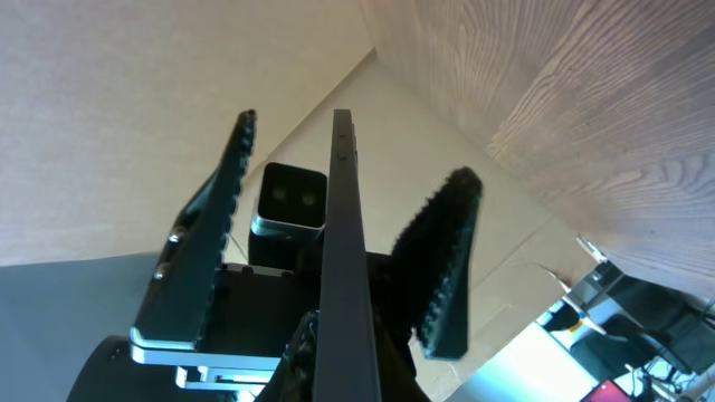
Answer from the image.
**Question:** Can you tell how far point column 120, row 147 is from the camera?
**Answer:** 578 mm

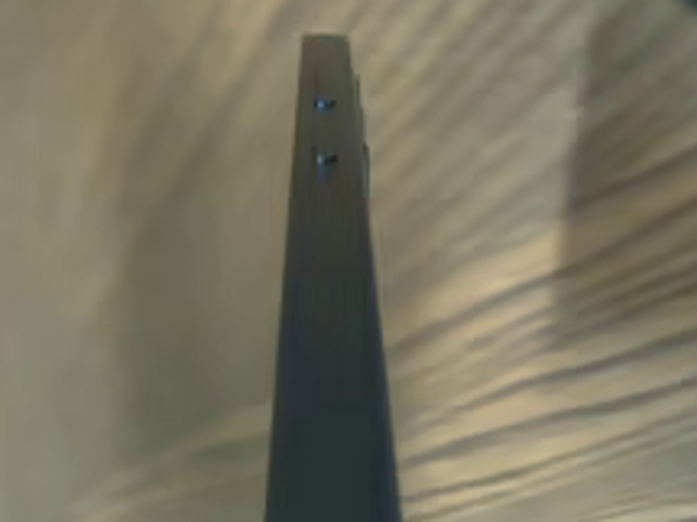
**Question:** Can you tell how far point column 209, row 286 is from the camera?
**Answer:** 355 mm

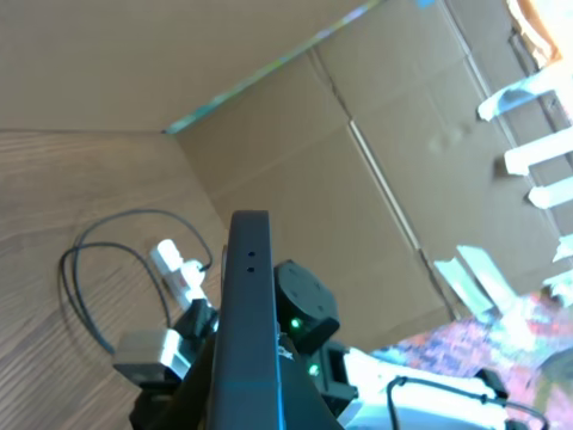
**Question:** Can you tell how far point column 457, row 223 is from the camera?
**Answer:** 1011 mm

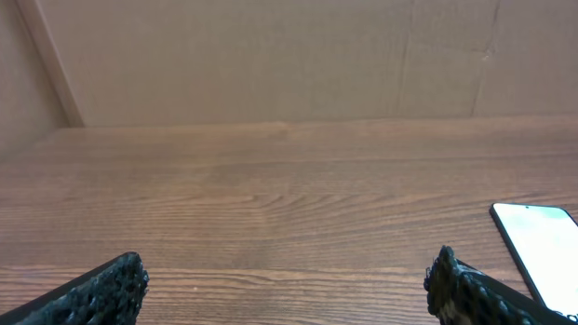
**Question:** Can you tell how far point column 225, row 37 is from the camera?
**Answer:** 558 mm

